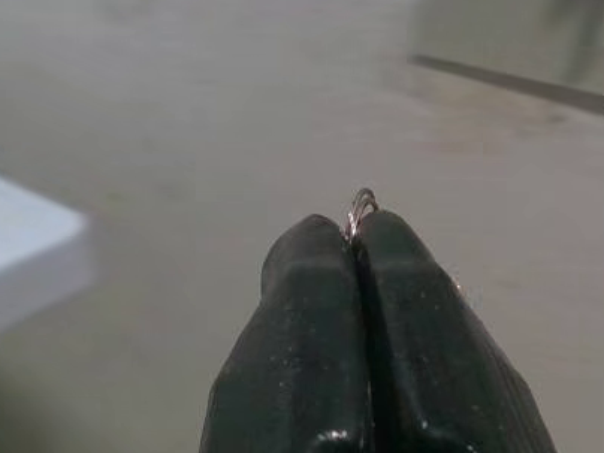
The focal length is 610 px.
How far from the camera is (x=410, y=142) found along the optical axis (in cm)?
38.1

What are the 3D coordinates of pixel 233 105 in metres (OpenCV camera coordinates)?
(-0.051, -0.091, 0.450)

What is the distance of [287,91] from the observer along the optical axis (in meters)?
0.420

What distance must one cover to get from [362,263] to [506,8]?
285 millimetres

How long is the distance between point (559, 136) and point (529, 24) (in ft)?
0.203

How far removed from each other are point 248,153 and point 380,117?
0.379 ft

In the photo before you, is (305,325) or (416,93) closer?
(305,325)

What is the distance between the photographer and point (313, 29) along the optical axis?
0.393 m

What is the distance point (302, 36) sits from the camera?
399 millimetres

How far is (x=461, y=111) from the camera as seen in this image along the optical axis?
35.5 centimetres

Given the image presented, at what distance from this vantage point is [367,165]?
40.4cm

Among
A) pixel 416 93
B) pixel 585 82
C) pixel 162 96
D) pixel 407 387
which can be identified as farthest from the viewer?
pixel 162 96

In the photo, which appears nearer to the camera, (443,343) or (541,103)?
(443,343)

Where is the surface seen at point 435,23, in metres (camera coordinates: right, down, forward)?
(0.076, -0.117, 0.344)

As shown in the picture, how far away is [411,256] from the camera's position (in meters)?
0.078

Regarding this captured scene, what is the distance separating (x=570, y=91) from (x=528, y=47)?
1.26 inches

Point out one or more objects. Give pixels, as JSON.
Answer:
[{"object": "key ring", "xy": [361, 207]}]

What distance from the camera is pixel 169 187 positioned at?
51.5 cm
